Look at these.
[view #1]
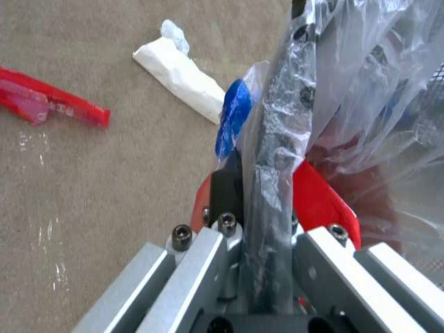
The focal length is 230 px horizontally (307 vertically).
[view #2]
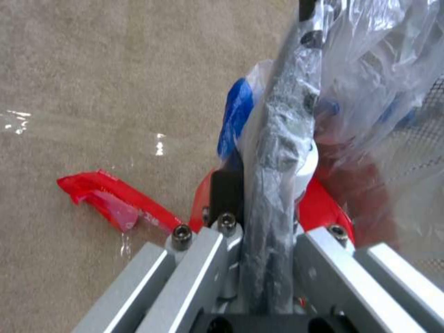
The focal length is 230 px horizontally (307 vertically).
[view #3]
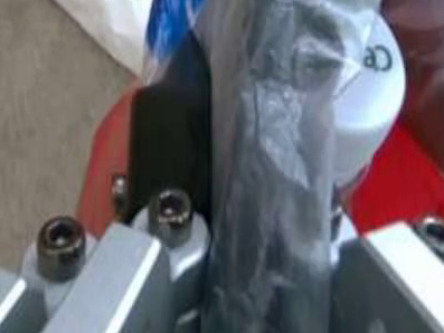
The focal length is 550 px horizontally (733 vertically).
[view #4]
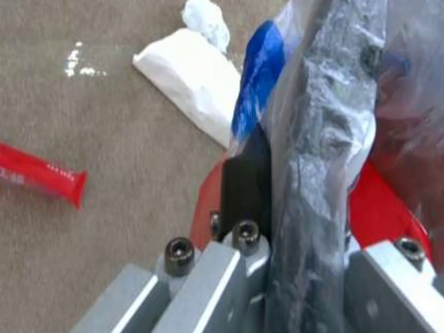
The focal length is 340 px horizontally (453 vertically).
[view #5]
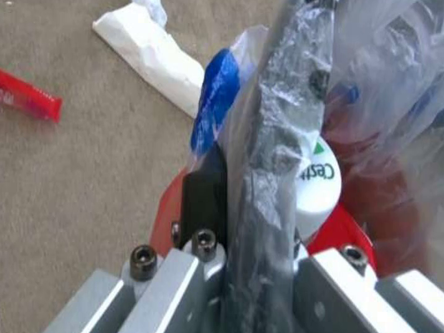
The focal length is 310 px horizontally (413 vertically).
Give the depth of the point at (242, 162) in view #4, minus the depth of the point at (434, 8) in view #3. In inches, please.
-3.5 inches
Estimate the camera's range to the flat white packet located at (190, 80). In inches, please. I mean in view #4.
19.7 inches
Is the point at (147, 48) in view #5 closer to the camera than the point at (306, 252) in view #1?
no
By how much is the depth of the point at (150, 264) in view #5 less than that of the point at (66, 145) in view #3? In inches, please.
16.3 inches
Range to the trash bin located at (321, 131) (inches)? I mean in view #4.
3.7 inches
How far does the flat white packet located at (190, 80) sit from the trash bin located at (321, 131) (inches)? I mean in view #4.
16.6 inches
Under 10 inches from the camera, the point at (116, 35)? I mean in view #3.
no
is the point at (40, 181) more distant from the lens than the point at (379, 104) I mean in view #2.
yes
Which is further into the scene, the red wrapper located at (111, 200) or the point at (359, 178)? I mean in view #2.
the red wrapper located at (111, 200)
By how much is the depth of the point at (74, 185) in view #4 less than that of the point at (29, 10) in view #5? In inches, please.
3.8 inches
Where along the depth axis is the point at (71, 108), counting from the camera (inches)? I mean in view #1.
17.3 inches
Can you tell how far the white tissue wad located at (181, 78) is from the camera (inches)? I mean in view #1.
23.4 inches
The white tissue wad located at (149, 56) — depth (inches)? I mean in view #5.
22.9 inches
